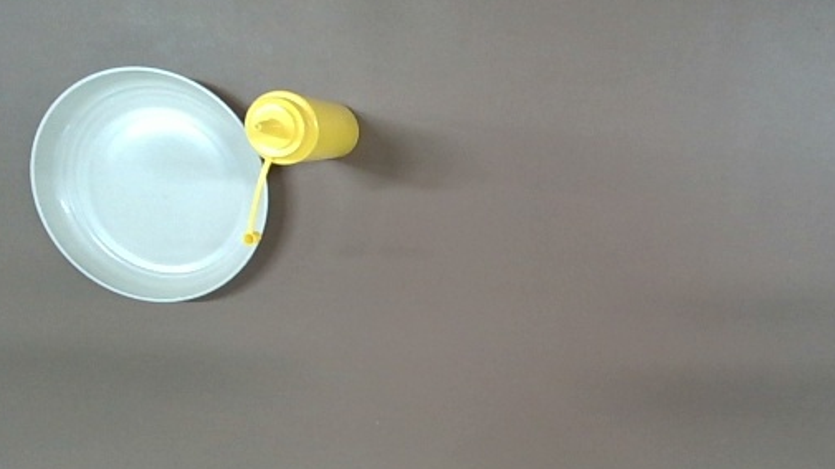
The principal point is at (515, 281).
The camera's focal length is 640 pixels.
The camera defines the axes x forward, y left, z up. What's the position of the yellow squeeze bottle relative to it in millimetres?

(406, 142, 97)

